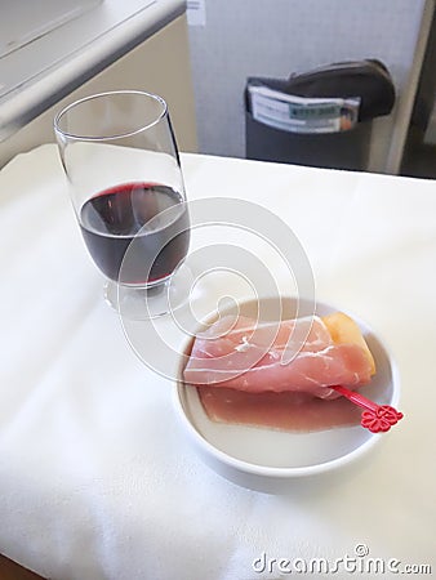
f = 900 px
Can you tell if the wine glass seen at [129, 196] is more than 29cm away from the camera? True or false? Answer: True.
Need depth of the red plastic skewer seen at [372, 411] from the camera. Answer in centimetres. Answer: About 43.6cm.
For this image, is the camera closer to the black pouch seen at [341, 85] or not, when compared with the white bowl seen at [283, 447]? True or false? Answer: False.
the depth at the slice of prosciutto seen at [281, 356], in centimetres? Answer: About 46.3cm.
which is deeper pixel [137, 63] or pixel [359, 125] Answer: Pixel [359, 125].
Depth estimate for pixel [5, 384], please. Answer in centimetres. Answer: About 50.5cm.
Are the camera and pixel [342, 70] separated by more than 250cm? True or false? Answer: False.
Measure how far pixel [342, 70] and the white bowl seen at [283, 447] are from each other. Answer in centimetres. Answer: About 85.6cm.
